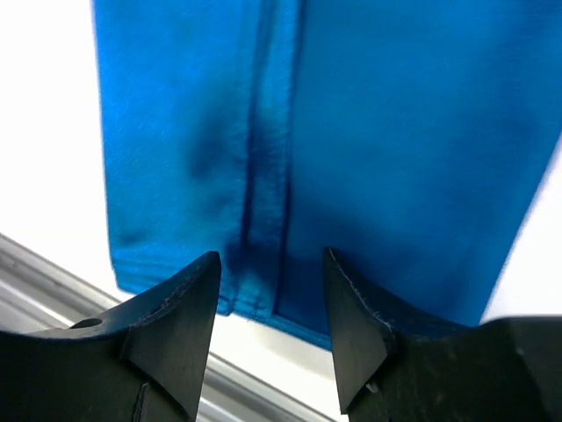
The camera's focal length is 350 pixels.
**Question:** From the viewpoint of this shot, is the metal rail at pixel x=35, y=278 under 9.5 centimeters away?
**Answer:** No.

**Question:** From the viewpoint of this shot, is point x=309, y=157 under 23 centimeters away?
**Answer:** Yes.

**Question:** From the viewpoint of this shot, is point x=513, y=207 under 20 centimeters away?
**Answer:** Yes.

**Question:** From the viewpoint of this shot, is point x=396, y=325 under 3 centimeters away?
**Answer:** No.

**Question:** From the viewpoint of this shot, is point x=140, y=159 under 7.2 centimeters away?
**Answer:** No.

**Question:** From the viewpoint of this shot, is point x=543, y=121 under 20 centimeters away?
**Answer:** Yes.

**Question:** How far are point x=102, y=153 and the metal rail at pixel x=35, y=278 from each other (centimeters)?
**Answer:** 10.9

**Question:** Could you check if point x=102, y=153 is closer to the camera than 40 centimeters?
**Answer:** Yes.

